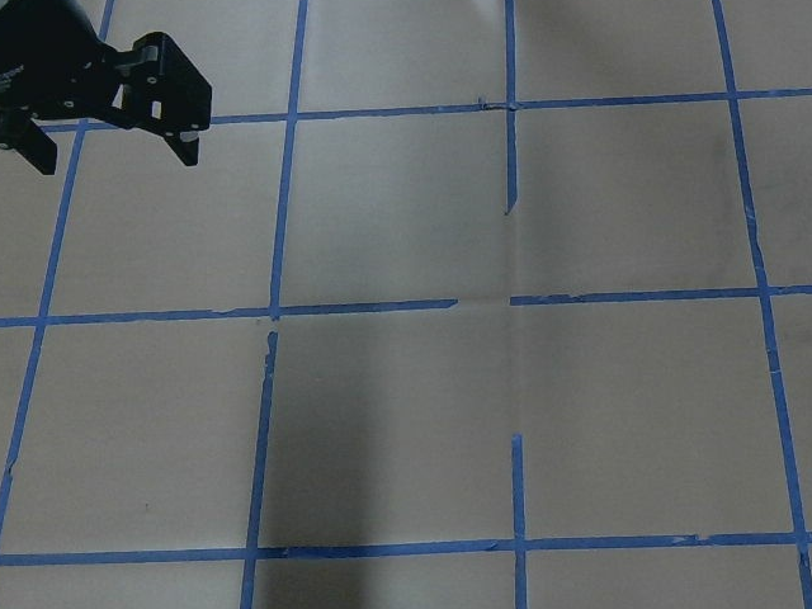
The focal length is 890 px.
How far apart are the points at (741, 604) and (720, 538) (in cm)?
5.7
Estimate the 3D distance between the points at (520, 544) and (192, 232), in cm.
47.7
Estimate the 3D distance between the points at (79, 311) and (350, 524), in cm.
36.7
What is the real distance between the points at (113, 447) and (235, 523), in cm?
14.4
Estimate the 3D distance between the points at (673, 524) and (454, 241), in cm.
35.4
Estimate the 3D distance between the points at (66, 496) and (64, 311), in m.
0.194
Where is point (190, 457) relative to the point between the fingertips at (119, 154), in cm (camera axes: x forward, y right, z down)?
27.1, -4.8, 23.6
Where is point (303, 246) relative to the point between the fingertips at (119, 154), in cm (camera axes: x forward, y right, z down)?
36.0, 3.9, 3.1
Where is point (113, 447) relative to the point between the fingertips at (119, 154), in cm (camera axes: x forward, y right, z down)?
27.6, -12.3, 22.7
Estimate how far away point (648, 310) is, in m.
0.872
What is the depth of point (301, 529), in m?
0.801
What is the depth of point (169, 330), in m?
0.898
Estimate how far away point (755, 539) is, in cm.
77.4
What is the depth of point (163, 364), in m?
0.875
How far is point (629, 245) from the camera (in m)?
0.902
